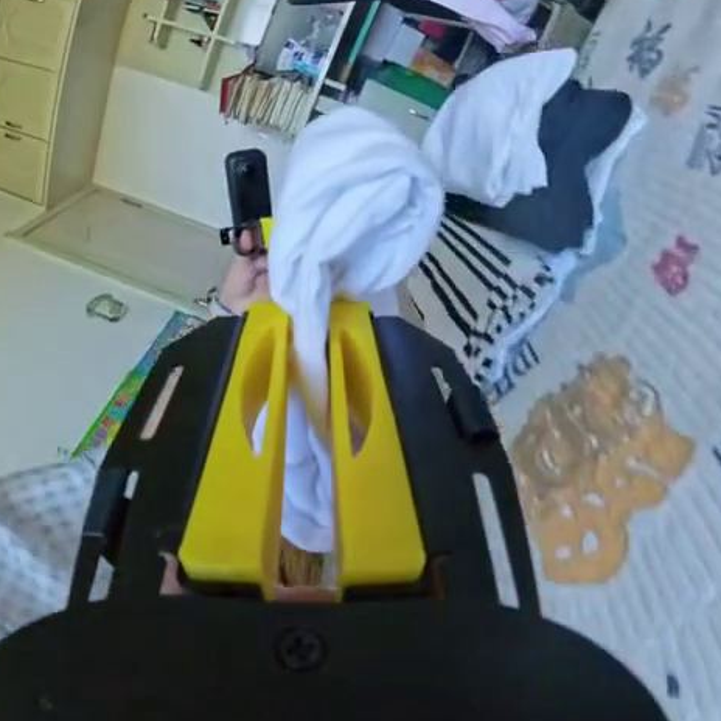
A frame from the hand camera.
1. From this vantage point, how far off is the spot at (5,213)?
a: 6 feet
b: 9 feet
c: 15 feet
a
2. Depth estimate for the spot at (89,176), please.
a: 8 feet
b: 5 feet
a
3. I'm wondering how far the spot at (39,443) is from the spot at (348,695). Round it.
5 feet
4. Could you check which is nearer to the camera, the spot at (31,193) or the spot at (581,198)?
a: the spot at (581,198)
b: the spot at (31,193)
a
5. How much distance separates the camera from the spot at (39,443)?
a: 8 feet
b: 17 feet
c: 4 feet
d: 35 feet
c
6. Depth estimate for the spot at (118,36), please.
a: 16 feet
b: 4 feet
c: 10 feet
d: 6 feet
d
